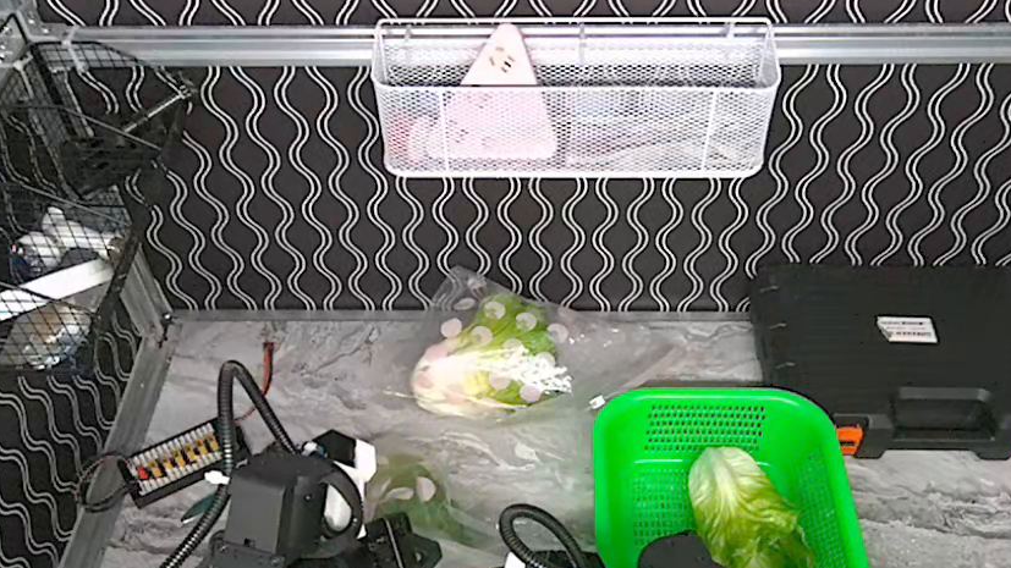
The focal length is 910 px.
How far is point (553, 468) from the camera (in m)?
1.081
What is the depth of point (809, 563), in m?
0.930
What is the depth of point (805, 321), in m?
1.136
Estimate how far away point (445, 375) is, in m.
1.074
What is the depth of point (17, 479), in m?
0.964
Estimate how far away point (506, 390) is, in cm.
108.9
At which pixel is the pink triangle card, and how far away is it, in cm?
(499, 111), 88.1 cm
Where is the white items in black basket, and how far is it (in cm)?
(60, 269), 76.5 cm
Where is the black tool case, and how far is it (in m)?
(906, 360), 1.104 m
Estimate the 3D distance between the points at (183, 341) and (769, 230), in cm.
78.4
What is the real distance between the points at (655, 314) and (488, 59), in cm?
47.9
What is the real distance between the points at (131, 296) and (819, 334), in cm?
89.7
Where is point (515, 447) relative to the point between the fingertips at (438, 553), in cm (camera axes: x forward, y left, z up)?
29.8, -5.9, 8.2
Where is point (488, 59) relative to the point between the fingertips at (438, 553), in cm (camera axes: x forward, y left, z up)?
10.5, -3.8, 47.4
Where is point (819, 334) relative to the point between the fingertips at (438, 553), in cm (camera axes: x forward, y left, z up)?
32.8, -43.3, 22.1
